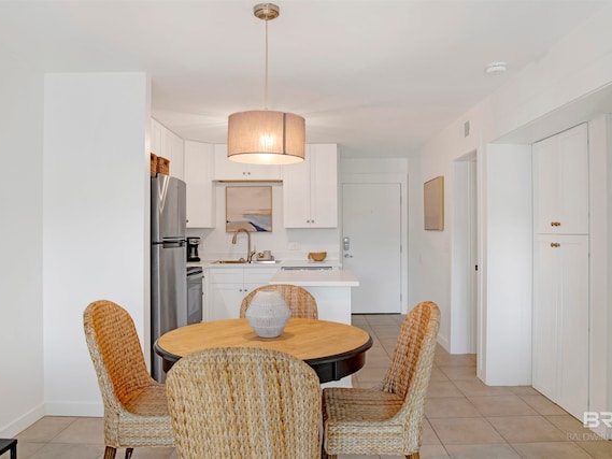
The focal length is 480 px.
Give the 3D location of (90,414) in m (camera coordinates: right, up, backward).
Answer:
(-1.44, -1.23, -3.20)

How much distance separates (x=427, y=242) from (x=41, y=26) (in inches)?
177

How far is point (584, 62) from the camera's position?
2433mm

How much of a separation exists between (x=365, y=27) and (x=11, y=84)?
2149 millimetres

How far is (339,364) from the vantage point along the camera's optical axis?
1.84m

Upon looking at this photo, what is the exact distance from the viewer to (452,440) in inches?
110

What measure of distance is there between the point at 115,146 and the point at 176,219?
787 mm

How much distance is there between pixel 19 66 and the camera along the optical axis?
2.99 m

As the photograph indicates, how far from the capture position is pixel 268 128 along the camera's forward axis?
235 cm

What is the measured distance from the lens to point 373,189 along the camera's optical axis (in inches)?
269

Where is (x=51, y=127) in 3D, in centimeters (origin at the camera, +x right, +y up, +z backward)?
(-172, 69, -324)

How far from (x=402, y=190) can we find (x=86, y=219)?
4.62 meters

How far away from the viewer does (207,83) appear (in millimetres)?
3398

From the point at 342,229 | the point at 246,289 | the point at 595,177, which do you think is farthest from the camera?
the point at 342,229

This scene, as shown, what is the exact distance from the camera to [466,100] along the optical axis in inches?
151

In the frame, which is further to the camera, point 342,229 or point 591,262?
point 342,229

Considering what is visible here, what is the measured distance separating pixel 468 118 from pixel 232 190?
3015mm

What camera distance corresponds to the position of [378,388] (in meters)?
2.33

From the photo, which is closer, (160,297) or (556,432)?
(556,432)

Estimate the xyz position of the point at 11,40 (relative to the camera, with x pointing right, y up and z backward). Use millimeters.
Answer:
(-1647, 1058, -2685)

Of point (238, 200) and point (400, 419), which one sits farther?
point (238, 200)

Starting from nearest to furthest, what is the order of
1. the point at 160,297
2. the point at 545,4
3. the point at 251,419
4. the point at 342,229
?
the point at 251,419, the point at 545,4, the point at 160,297, the point at 342,229

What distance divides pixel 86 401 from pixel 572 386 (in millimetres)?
3236
